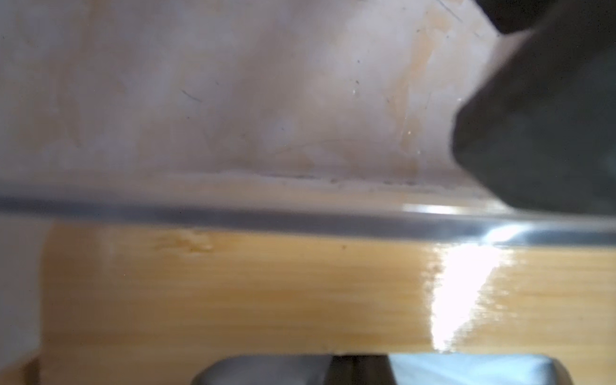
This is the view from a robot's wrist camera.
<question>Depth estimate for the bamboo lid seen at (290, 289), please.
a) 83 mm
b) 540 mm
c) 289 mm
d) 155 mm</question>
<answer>a</answer>
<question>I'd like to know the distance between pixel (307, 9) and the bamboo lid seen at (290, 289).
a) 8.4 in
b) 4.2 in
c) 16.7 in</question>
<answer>b</answer>
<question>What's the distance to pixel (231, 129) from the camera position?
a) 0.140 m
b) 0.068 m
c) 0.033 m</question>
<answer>a</answer>
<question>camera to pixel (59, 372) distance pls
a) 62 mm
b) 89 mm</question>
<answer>b</answer>
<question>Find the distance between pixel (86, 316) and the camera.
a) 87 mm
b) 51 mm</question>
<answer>a</answer>
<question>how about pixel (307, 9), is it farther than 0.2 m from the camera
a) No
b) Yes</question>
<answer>a</answer>
